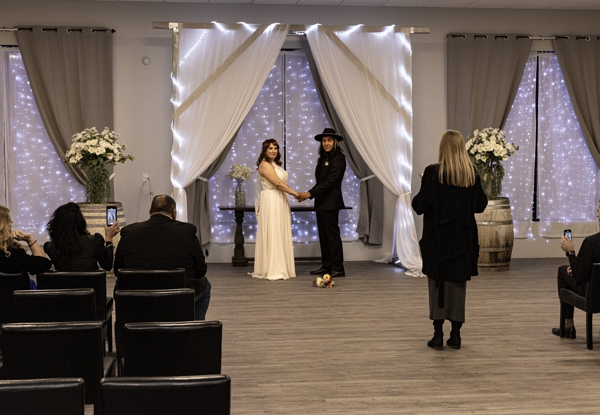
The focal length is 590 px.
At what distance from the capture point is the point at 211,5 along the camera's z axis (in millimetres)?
7480

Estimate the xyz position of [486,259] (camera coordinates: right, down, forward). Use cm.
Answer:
(221, 62, 696)

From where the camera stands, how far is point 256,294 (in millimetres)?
5668

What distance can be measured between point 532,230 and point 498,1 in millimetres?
3154

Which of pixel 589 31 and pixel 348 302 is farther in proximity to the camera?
pixel 589 31

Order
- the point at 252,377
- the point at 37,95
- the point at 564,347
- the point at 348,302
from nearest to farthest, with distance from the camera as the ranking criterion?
the point at 252,377, the point at 564,347, the point at 348,302, the point at 37,95

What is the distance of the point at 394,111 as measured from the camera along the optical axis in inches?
283

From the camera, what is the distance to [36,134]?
7332mm

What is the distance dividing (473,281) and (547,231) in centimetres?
251

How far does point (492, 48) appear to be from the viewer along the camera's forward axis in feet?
25.9

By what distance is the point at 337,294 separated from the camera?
567 centimetres

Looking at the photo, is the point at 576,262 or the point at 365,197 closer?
the point at 576,262

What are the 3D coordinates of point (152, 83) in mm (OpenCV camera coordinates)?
(-1885, -1591, 7508)

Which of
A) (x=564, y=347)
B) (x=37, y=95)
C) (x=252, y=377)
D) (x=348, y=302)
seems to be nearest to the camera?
(x=252, y=377)

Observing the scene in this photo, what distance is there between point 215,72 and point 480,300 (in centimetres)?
394

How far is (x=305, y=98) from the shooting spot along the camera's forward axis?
7.88 meters

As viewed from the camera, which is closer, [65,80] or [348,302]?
[348,302]

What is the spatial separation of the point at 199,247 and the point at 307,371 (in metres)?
0.98

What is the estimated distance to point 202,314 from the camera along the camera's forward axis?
154 inches

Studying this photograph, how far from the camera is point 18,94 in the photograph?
729cm

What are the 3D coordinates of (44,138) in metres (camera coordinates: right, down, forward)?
(-3.20, -0.87, 7.34)

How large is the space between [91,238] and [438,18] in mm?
5963

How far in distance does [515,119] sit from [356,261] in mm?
2988
